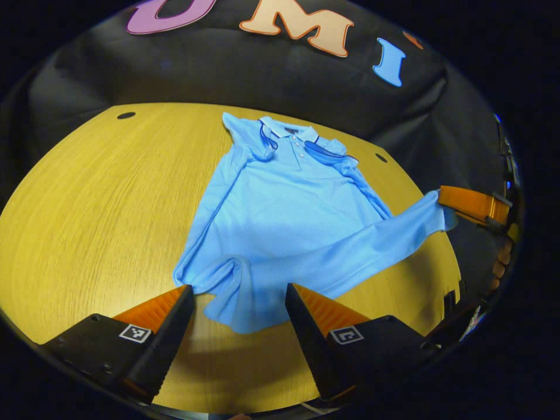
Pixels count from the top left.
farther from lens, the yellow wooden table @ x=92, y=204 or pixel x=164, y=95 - pixel x=164, y=95
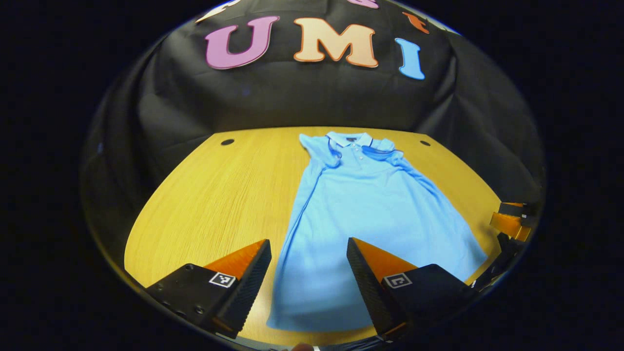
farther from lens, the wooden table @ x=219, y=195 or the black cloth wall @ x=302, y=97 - the black cloth wall
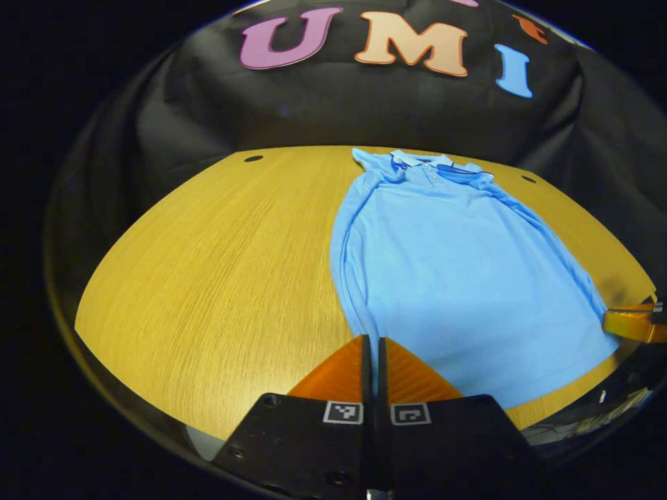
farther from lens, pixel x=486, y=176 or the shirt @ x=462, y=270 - pixel x=486, y=176
